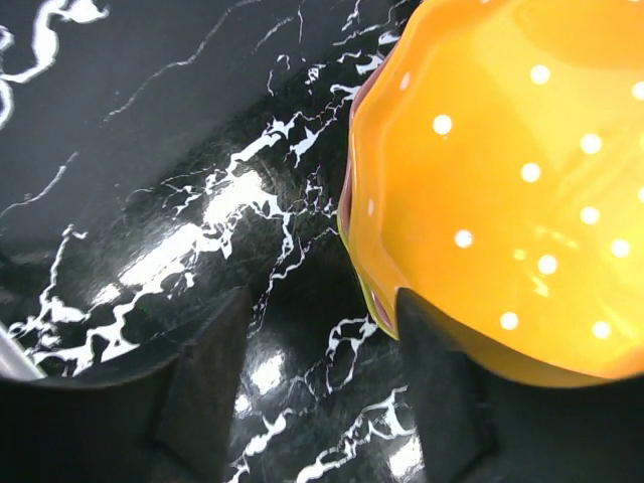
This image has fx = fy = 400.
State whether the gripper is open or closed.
It is open.
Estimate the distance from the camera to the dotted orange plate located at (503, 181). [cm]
about 17.2cm
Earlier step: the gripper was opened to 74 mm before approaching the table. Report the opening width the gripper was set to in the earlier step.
74 mm
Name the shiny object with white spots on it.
It is an orange polka-dot dish, like a plate or shallow bowl.
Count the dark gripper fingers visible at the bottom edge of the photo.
There are two gripper fingers.
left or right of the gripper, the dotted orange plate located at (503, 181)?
right
